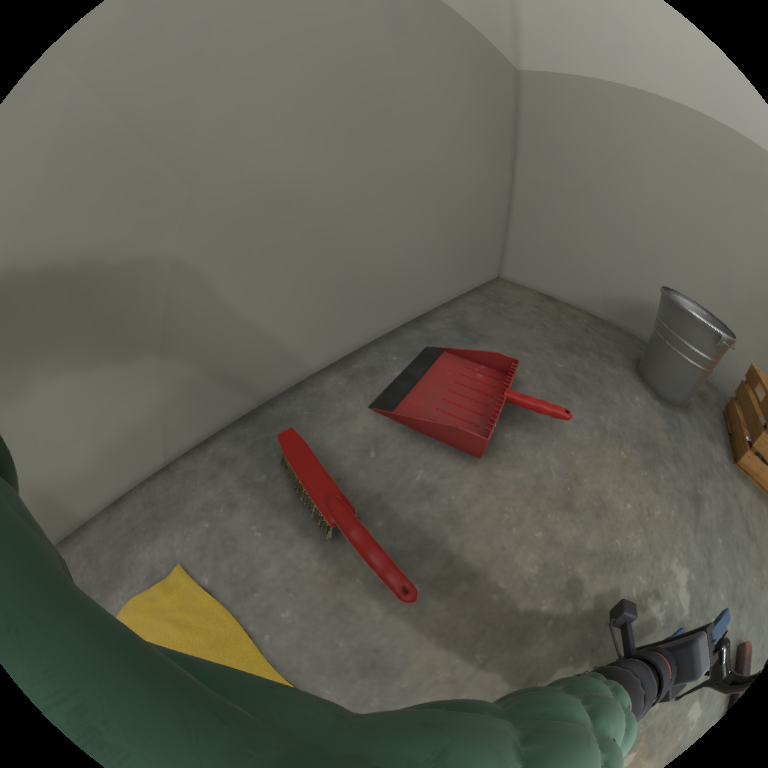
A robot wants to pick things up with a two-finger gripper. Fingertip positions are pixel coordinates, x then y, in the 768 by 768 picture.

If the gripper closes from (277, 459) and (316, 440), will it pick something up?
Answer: No

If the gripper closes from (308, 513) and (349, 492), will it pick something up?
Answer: Yes

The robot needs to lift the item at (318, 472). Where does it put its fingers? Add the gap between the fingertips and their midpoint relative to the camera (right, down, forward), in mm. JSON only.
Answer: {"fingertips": [[315, 523], [355, 500]], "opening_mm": 57, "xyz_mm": [-58, 154, 316]}

